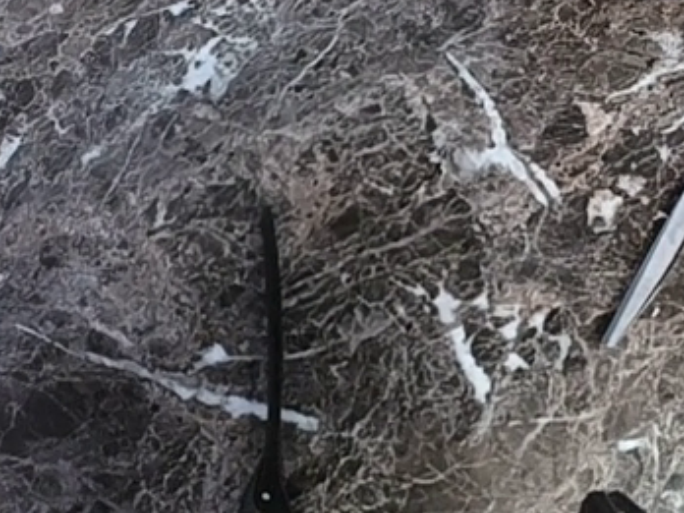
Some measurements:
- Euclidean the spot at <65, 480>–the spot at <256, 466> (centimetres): 6.9
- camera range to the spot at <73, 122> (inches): 10.0
